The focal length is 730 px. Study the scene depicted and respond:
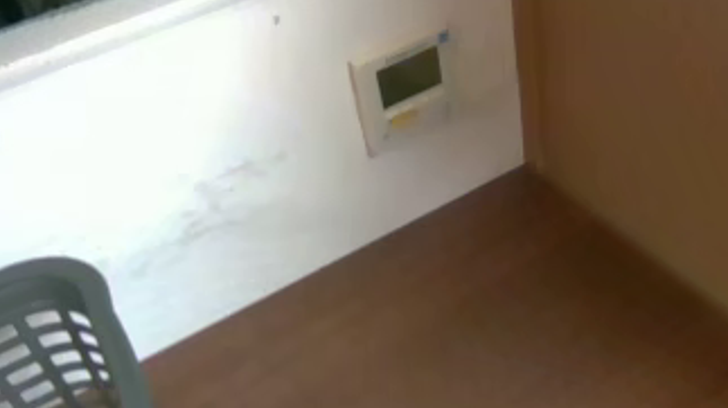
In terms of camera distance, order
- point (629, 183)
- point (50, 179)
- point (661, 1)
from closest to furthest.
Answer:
point (661, 1)
point (50, 179)
point (629, 183)

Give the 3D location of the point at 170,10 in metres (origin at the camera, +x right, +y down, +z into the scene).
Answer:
(-0.176, -0.179, 0.687)

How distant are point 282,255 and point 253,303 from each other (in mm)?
71

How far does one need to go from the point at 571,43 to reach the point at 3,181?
1.950 ft

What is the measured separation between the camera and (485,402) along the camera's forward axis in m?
0.75

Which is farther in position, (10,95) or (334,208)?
(334,208)

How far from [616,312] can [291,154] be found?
0.41 metres

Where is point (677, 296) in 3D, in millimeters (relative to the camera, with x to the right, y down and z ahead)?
(358, 106, 804)

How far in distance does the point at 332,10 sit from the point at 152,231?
29.8 centimetres

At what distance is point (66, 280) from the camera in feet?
1.94

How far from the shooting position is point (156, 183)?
30.25 inches

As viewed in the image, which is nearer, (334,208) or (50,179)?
(50,179)

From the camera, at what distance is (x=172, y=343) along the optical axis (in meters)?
0.89

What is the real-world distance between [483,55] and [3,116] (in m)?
0.52

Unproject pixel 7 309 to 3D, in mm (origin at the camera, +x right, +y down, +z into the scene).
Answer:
(-277, 83, 607)

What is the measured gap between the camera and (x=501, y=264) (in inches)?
35.02

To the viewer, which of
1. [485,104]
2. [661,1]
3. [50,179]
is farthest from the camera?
[485,104]

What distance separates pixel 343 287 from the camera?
90.8cm

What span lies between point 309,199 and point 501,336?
0.893 ft

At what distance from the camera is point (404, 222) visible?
0.97 meters

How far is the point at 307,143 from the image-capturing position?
829 millimetres

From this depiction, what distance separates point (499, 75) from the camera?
35.80 inches

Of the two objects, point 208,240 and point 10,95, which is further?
point 208,240
